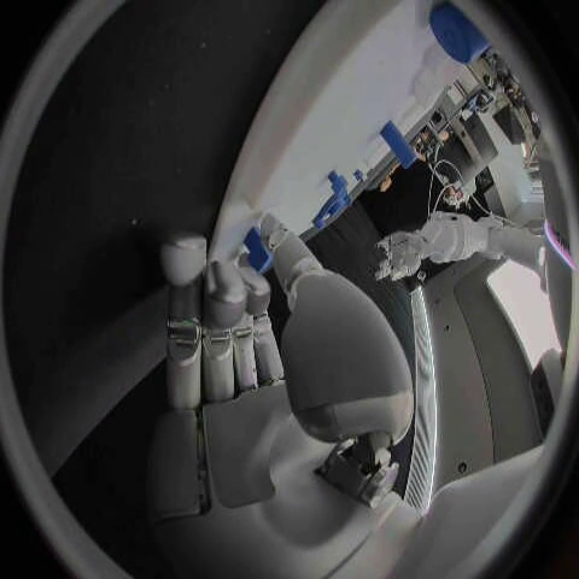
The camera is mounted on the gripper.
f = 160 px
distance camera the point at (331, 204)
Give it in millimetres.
244mm
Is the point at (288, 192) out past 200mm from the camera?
Nope
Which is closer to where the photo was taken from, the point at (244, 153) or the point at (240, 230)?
The point at (244, 153)
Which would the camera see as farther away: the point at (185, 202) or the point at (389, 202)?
The point at (389, 202)
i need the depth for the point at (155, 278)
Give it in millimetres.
84mm
